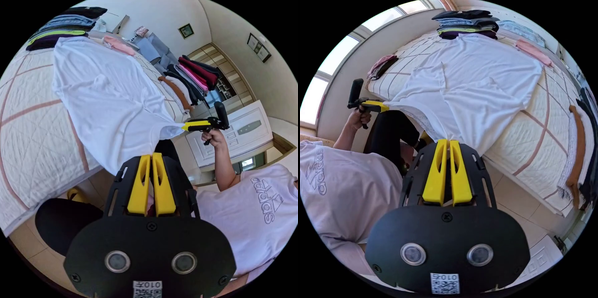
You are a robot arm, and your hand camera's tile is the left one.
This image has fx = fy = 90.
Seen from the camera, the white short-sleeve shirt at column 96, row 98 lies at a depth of 19.8 centimeters.
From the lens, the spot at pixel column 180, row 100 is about 65.2 centimeters away.
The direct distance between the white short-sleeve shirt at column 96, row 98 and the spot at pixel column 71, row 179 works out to 20.7 centimeters.
